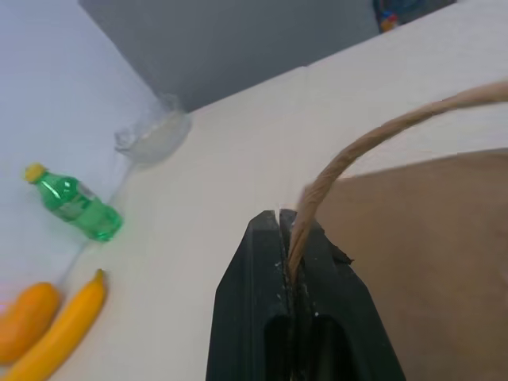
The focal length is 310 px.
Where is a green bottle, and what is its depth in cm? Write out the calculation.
Pixel: (67, 198)
Edges: (28, 166), (112, 234)
Size in pixels = √((112 − 28)² + (234 − 166)²) = 108 px
True size ≈ 16.0 cm
Depth = focal length × true size ÷ size in pixels = 310 × 16.0 ÷ 108 = 45.9 cm
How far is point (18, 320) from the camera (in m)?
0.410
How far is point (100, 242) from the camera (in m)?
0.540
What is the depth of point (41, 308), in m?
0.427
